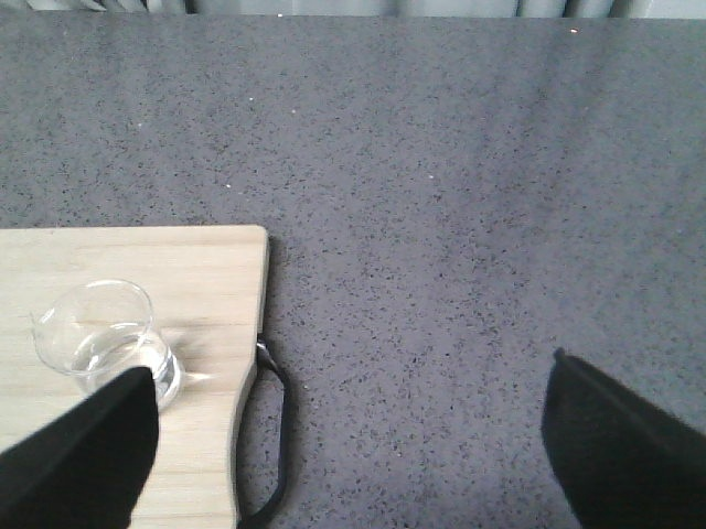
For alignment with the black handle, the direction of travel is left.
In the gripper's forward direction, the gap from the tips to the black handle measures 131mm.
